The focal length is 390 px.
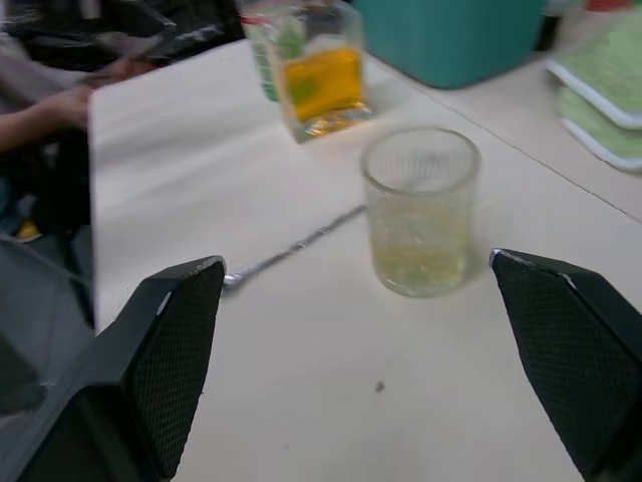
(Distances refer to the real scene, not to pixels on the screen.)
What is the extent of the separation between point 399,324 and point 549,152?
9.15 inches

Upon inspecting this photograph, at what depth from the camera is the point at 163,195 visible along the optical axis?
411mm

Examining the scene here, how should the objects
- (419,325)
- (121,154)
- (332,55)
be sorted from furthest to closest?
1. (121,154)
2. (332,55)
3. (419,325)

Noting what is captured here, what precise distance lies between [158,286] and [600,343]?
0.251 feet

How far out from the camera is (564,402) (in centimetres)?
7.4

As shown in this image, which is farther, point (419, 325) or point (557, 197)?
point (557, 197)

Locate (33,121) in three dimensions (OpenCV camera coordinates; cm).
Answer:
(-62.6, -25.4, 85.3)

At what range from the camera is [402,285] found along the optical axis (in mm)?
272

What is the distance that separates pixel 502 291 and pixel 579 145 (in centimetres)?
34.4

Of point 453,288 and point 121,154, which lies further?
point 121,154

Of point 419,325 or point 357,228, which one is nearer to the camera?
point 419,325

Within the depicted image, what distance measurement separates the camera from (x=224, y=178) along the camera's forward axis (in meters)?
0.41

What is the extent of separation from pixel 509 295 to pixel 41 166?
1134 millimetres

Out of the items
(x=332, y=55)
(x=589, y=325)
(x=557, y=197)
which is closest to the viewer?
(x=589, y=325)

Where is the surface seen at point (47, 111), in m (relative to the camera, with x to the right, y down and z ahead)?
(-0.595, -0.274, 0.853)

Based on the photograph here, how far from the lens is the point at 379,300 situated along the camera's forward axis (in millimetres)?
282

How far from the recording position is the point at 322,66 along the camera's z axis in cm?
39.1

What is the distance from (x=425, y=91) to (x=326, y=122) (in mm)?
135

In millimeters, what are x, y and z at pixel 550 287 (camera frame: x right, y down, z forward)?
(45, 10, 77)

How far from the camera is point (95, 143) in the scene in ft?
1.69

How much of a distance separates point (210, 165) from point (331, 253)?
0.20 meters

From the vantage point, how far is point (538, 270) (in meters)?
0.08

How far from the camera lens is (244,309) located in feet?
0.96
